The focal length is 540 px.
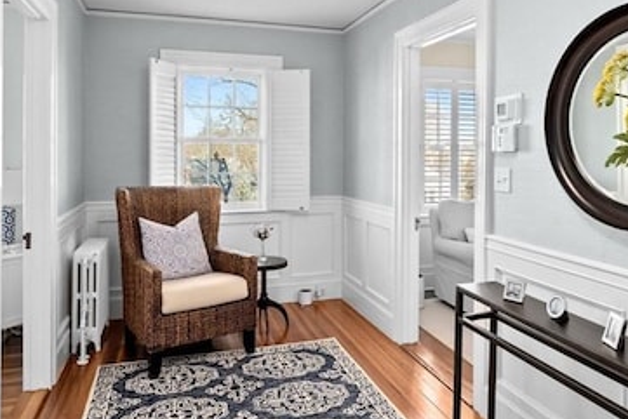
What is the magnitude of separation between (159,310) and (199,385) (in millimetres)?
494

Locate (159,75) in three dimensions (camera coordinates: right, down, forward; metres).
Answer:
(-1.25, -1.09, 4.32)

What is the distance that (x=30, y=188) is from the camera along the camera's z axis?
3057 millimetres

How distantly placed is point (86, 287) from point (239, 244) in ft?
4.75

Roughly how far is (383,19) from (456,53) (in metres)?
1.80

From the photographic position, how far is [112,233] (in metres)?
4.47

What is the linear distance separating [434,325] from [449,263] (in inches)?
22.8

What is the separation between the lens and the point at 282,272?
16.1 ft

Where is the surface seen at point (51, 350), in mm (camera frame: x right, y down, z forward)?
(-1493, 789, 3220)

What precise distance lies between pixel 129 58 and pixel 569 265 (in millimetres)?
3686

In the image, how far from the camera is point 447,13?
3.03m

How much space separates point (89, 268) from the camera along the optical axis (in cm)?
362

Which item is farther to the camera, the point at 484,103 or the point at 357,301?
the point at 357,301

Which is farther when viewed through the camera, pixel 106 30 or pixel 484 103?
pixel 106 30

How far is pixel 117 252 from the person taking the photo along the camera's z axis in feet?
14.8

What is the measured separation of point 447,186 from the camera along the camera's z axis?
18.3 ft

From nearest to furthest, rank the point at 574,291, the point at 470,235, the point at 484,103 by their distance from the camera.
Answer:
the point at 574,291 → the point at 484,103 → the point at 470,235

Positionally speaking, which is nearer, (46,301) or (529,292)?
(529,292)

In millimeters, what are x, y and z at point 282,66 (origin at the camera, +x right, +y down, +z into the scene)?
(-278, -1280, 4736)

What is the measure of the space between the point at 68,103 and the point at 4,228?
42.5 inches

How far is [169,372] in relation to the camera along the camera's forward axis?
343 cm

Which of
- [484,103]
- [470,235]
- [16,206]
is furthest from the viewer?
[470,235]

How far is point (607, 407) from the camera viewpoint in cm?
176
